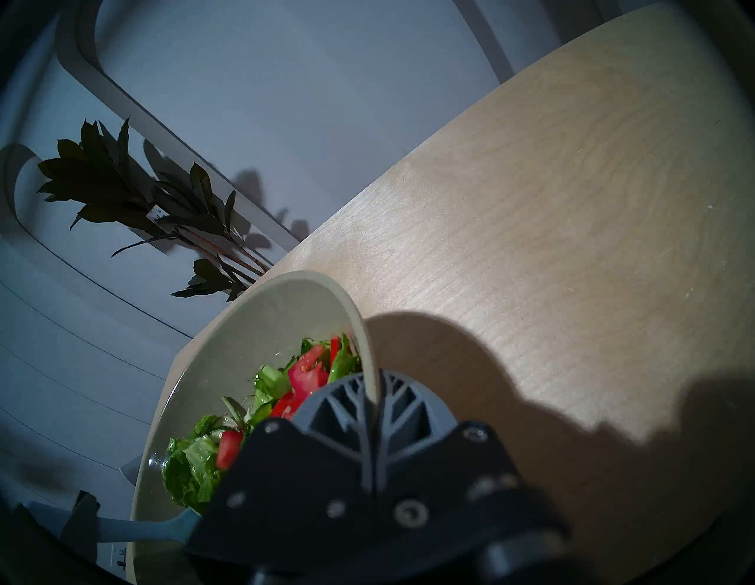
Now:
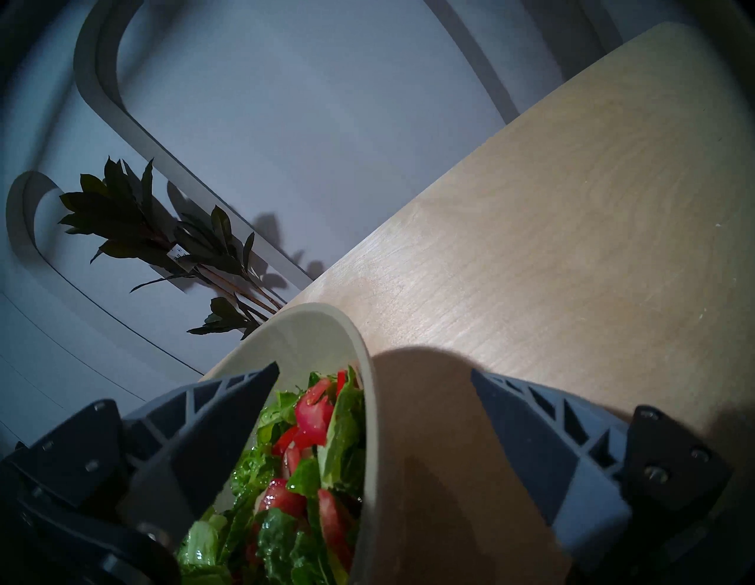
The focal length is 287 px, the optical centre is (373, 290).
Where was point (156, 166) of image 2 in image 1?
[132, 124]
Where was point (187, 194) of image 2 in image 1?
[164, 152]
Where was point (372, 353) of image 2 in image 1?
[364, 316]
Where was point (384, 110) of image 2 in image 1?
[371, 61]
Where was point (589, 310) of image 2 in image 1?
[577, 281]
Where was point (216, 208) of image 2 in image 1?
[195, 165]
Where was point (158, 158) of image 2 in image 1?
[135, 116]
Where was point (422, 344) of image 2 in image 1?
[412, 309]
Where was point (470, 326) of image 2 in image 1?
[460, 292]
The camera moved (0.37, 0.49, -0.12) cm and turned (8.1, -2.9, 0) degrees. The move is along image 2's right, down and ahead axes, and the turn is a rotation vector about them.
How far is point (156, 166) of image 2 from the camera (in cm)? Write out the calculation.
Match in image 1: (132, 124)
Lens distortion: too large to triangulate
Depth by eye ≈ 115.5 cm
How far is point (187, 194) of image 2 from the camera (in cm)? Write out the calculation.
Match in image 1: (164, 152)
Lens distortion: too large to triangulate
Depth by eye ≈ 123.8 cm
